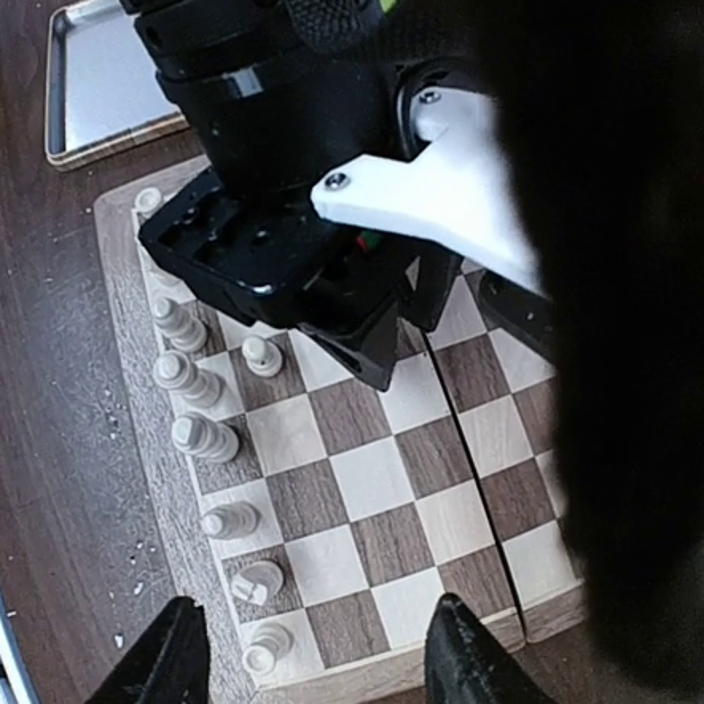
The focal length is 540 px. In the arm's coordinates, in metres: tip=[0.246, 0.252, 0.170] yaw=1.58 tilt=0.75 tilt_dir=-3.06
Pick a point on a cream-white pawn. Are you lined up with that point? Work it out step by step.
Cream-white pawn: pixel (211, 440)
Spot straight below the gripper: (336, 562)
Error right in the picture: about -0.045 m
Error up in the picture: about 0.048 m
Picture right, in the arm's axes = (cos(yaw), sin(yaw)) = (cos(1.58), sin(1.58)) = (-0.009, 1.000)
Picture up, in the arm's axes = (-sin(yaw), cos(yaw)) = (-1.000, -0.009)
Move = error right * picture right + error up * picture up = -0.045 * (-0.009, 1.000) + 0.048 * (-1.000, -0.009) = (-0.048, -0.045) m
Goal = tip + move = (0.246, 0.252) + (-0.048, -0.045) = (0.198, 0.207) m
Length of the move = sqrt((-0.048)^2 + (-0.045)^2) = 0.066 m
Lined up (within 0.02 m)? 0.066 >= 0.02, so no
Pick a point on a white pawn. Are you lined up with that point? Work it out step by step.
White pawn: pixel (187, 332)
Spot straight below the gripper: (336, 562)
Error right in the picture: about -0.064 m
Error up in the picture: about 0.102 m
Picture right, in the arm's axes = (cos(yaw), sin(yaw)) = (cos(1.58), sin(1.58)) = (-0.009, 1.000)
Picture up, in the arm's axes = (-sin(yaw), cos(yaw)) = (-1.000, -0.009)
Move = error right * picture right + error up * picture up = -0.064 * (-0.009, 1.000) + 0.102 * (-1.000, -0.009) = (-0.101, -0.065) m
Goal = tip + move = (0.246, 0.252) + (-0.101, -0.065) = (0.145, 0.187) m
Length of the move = sqrt((-0.101)^2 + (-0.065)^2) = 0.120 m
Lined up (within 0.02 m)? 0.120 >= 0.02, so no
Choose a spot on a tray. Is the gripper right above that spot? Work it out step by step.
Tray: pixel (109, 105)
Spot straight below the gripper: (336, 562)
Error right in the picture: about -0.147 m
Error up in the picture: about 0.281 m
Picture right, in the arm's axes = (cos(yaw), sin(yaw)) = (cos(1.58), sin(1.58)) = (-0.009, 1.000)
Picture up, in the arm's axes = (-sin(yaw), cos(yaw)) = (-1.000, -0.009)
Move = error right * picture right + error up * picture up = -0.147 * (-0.009, 1.000) + 0.281 * (-1.000, -0.009) = (-0.280, -0.150) m
Goal = tip + move = (0.246, 0.252) + (-0.280, -0.150) = (-0.034, 0.102) m
Length of the move = sqrt((-0.280)^2 + (-0.150)^2) = 0.318 m
Lined up (within 0.02 m)? 0.318 >= 0.02, so no
